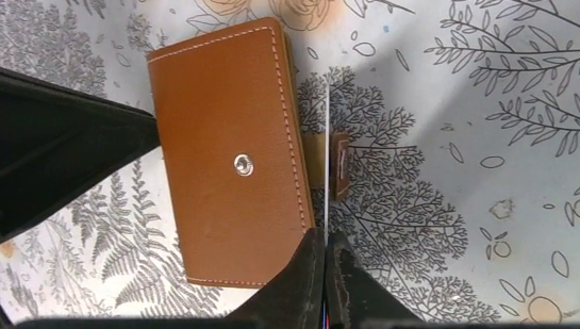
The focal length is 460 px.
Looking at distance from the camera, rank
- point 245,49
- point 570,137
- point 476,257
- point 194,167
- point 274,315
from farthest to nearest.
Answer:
point 194,167, point 245,49, point 476,257, point 570,137, point 274,315

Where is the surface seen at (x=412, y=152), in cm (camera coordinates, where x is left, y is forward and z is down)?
(-4.3, 16.0, -0.4)

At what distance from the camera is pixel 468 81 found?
0.145 m

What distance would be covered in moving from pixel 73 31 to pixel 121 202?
0.317ft

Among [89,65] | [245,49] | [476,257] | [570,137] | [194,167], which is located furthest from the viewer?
[89,65]

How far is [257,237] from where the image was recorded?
0.182 metres

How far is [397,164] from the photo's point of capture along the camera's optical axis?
164mm

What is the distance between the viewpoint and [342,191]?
17.8 centimetres

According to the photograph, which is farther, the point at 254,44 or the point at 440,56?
the point at 254,44

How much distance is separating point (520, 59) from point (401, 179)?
2.20 inches

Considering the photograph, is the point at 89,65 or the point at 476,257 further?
the point at 89,65

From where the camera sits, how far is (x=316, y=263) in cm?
10.9

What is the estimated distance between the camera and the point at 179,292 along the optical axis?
248 mm

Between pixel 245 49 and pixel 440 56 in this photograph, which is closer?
pixel 440 56

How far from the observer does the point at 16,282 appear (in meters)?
0.358

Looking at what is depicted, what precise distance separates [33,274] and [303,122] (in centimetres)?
26.2

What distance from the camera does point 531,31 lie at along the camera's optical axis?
0.132 meters

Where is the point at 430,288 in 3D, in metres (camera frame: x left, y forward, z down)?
(-0.052, 0.164, 0.045)

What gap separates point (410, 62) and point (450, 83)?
0.053 feet

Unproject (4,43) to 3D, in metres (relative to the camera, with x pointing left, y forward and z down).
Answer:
(0.179, 0.308, -0.076)

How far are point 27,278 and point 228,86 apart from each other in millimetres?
264

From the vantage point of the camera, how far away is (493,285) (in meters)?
0.150

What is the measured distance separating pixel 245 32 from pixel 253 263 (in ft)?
0.291
